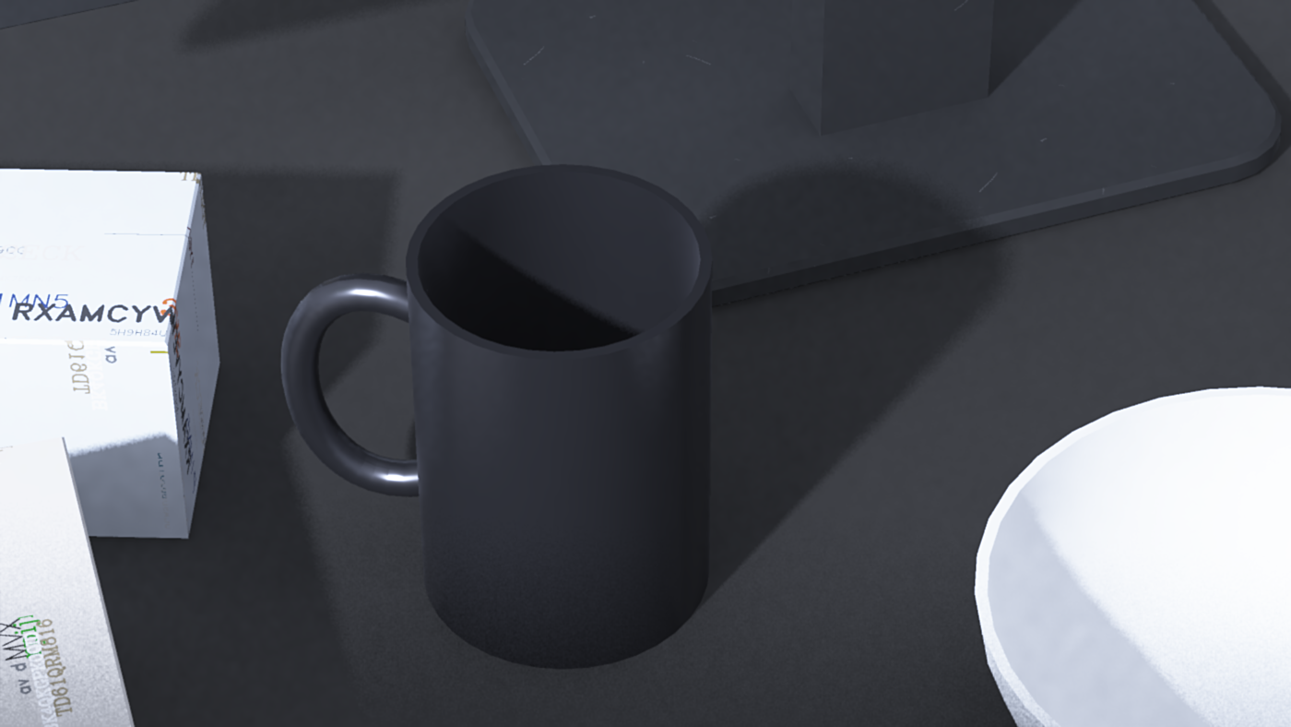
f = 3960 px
Along the camera's viewing axis, the mug located at (539,438) is 987 mm out.
The extra depth of the spot at pixel (1141,36) over the spot at pixel (485,515) is 222 mm.
Measured from the camera, the farther of the spot at pixel (951,36) and the spot at pixel (1238,677) is the spot at pixel (951,36).
The distance separating the mug located at (539,438) and the spot at pixel (951,36) is roughly 261 mm.
By my estimate, the spot at pixel (194,487) is 1086 mm from the camera.
